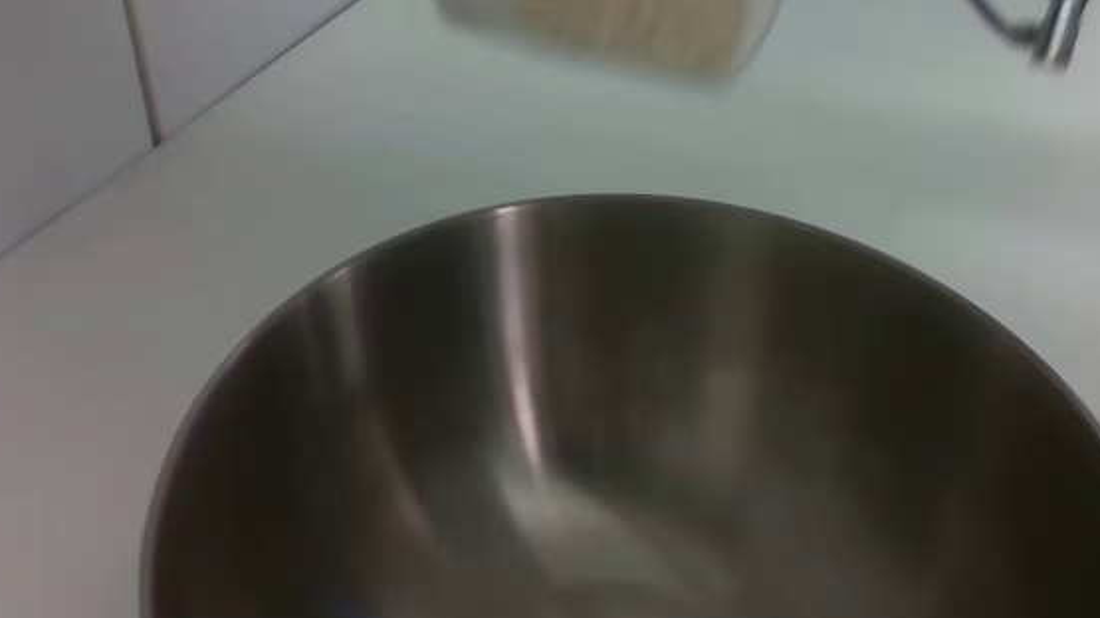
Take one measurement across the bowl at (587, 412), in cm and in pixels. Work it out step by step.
Real size ≈ 21.6 cm
Edge pixels: (189, 413), (1087, 413)
Size in pixels = 1087 − 189 = 898 px
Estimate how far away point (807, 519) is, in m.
0.358
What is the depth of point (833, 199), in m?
0.505
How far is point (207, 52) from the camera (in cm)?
55.7
